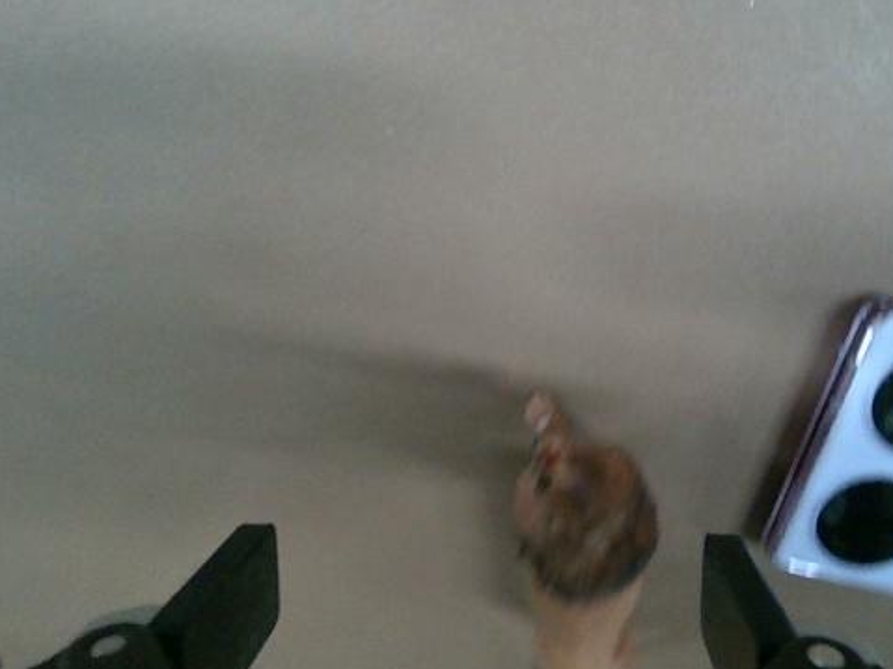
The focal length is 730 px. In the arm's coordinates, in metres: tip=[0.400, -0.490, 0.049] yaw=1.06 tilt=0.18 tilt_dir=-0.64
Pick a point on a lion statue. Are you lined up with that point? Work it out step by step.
Lion statue: at (582, 546)
Going straight down, the gripper lands at: (506, 463)
Error right in the image ≈ 0.020 m
Error up in the image ≈ 0.002 m
Image right, in the arm's axes = (cos(yaw), sin(yaw)) = (cos(1.06), sin(1.06)) = (0.489, 0.872)
Image up, in the arm's axes = (-sin(yaw), cos(yaw)) = (-0.872, 0.489)
Move = error right × image right + error up × image up = 0.020 × (0.489, 0.872) + 0.002 × (-0.872, 0.489) = (0.008, 0.018) m
Goal = tip + move = (0.400, -0.490) + (0.008, 0.018) = (0.408, -0.472) m
Length of the move = √(0.008² + 0.018²) = 0.01970 m
Lined up (within 0.02 m)? 0.01970 < 0.02, so yes
